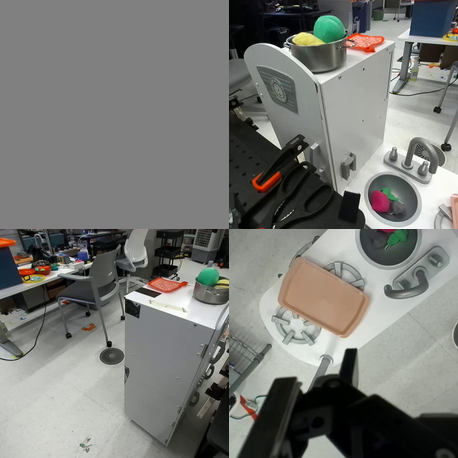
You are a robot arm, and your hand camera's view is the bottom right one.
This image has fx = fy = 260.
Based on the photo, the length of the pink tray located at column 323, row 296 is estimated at 22.8 cm.
